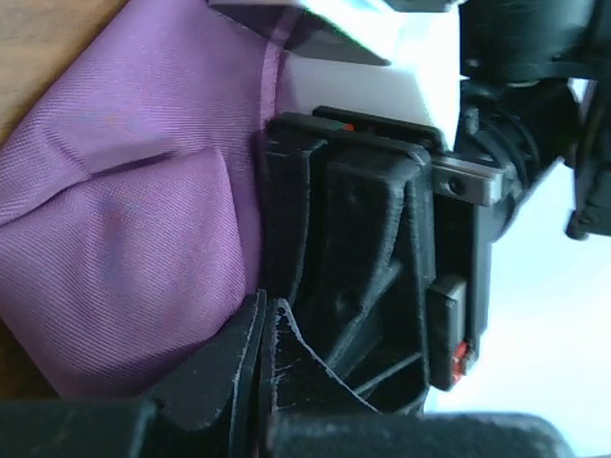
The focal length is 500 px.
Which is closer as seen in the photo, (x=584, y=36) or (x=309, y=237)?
(x=309, y=237)

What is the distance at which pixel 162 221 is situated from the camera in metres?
0.105

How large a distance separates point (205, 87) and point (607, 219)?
0.157 meters

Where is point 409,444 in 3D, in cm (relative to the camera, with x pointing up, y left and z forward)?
(-1.4, -0.7, 3.3)

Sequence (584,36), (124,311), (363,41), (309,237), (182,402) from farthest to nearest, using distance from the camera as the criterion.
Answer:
1. (584,36)
2. (309,237)
3. (363,41)
4. (124,311)
5. (182,402)

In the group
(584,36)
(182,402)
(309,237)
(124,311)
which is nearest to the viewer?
(182,402)

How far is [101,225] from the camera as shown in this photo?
0.095 meters

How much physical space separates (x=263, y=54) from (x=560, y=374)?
72.7 centimetres

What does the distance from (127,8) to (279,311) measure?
8.1 centimetres

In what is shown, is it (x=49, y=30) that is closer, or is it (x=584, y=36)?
(x=49, y=30)

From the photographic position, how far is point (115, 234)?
0.316ft

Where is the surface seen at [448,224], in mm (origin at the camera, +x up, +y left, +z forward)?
(1, -44, 153)

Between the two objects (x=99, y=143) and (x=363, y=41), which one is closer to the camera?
(x=99, y=143)

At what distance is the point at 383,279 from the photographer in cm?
14.9

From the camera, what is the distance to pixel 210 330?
0.114m

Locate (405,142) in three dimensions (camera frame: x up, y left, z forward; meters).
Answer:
(0.024, -0.027, 0.138)

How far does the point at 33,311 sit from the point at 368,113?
0.107 metres

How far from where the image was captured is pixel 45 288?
85mm

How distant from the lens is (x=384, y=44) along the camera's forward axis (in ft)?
0.430

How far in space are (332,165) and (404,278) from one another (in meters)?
0.042

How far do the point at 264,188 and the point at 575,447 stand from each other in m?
0.798

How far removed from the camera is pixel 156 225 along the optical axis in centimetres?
10.4

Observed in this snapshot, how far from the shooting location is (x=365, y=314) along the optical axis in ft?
0.487
